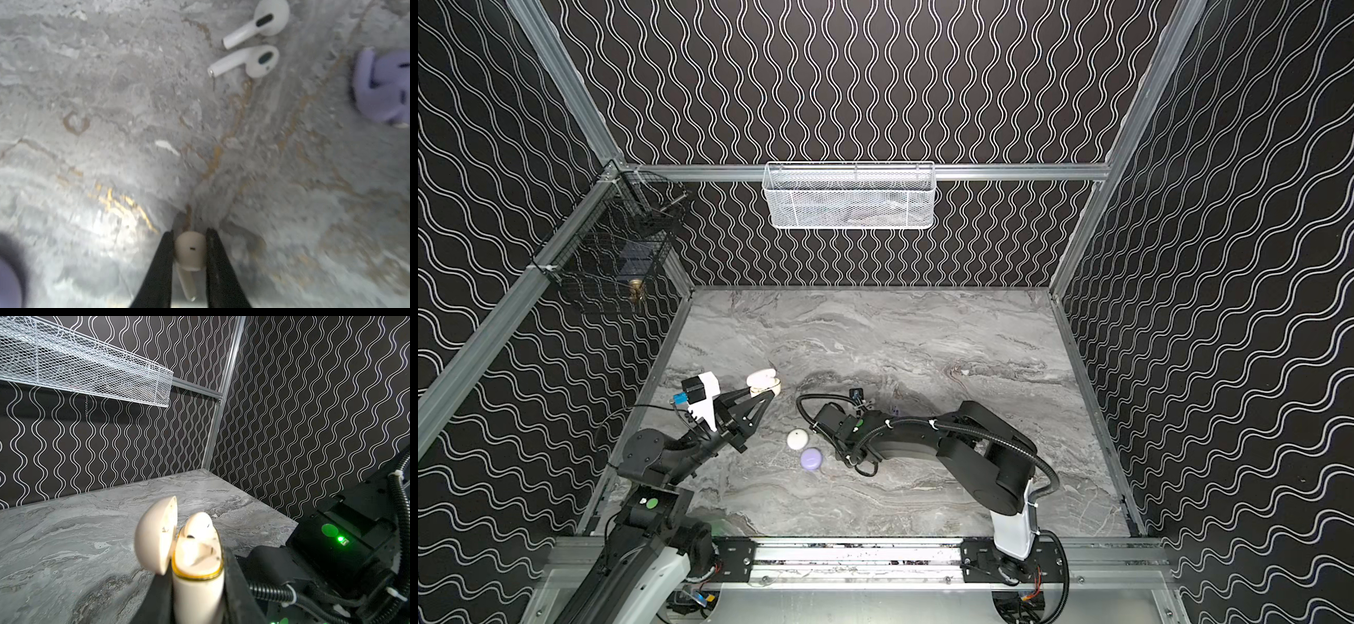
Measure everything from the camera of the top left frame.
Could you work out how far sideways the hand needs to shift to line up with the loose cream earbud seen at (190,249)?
0.1 cm to the right, approximately.

